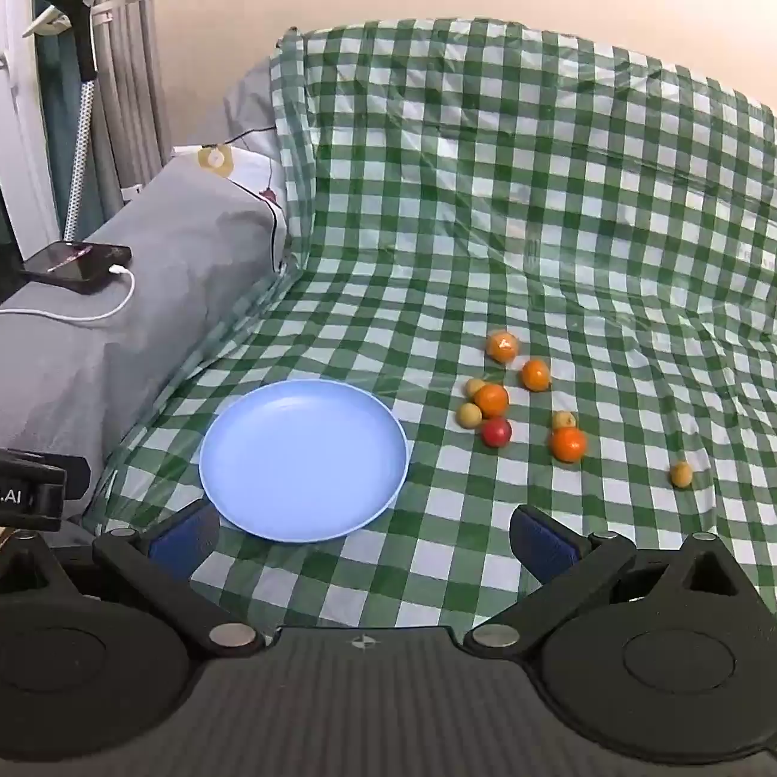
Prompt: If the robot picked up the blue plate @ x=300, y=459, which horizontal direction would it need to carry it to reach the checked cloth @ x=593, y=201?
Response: right

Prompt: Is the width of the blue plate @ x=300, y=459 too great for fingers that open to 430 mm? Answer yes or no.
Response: No.

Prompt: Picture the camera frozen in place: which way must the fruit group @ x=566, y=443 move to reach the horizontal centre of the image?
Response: left

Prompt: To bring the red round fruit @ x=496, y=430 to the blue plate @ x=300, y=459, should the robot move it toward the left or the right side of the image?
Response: left

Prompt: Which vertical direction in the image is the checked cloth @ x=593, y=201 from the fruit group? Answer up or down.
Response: up

